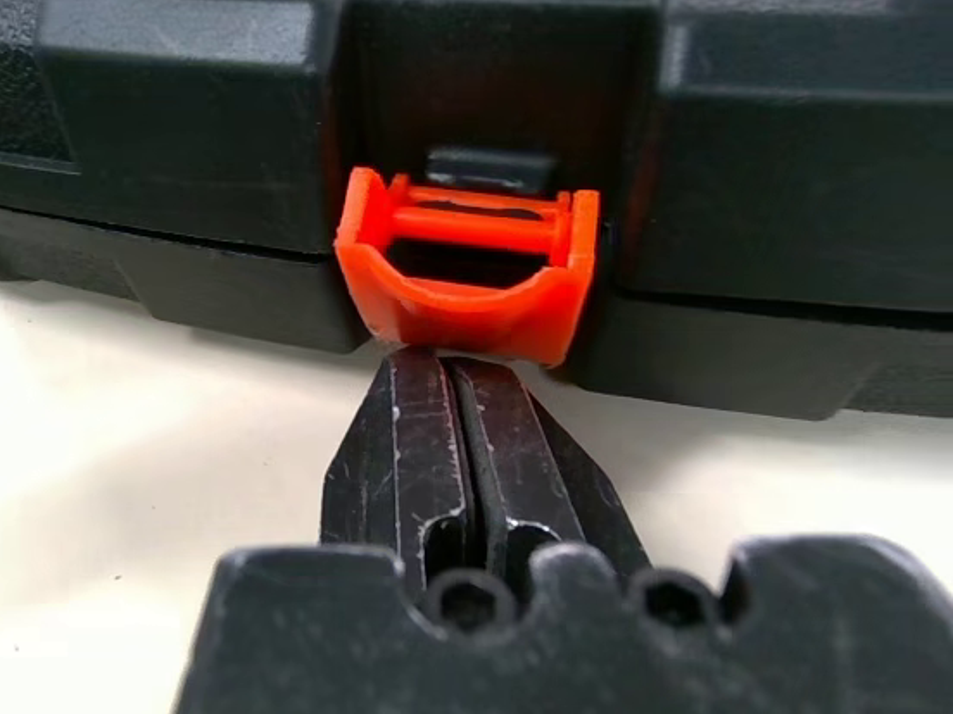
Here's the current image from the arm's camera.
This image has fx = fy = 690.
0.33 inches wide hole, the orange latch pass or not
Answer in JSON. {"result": false}
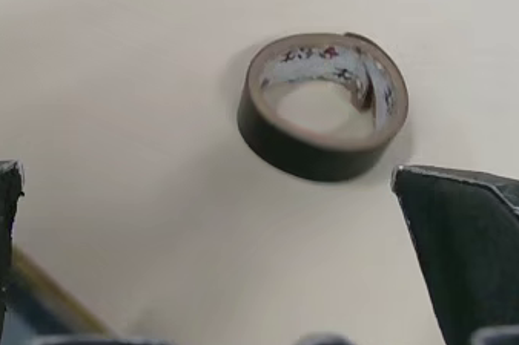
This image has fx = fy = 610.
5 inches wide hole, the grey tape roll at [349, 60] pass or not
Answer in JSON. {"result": true}
